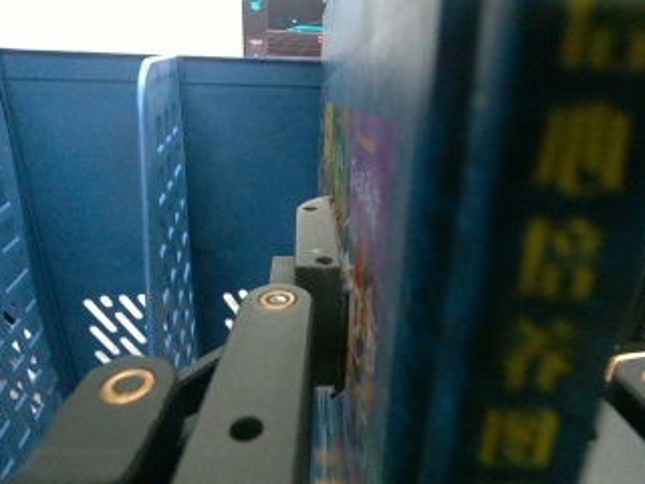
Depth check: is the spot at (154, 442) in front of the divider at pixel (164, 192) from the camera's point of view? yes
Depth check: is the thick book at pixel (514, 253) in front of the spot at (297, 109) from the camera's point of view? yes
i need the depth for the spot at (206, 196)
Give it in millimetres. 246 mm
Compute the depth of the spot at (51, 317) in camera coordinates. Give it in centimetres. 25.5 cm
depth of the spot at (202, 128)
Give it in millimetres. 230 mm
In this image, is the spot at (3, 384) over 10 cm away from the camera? yes
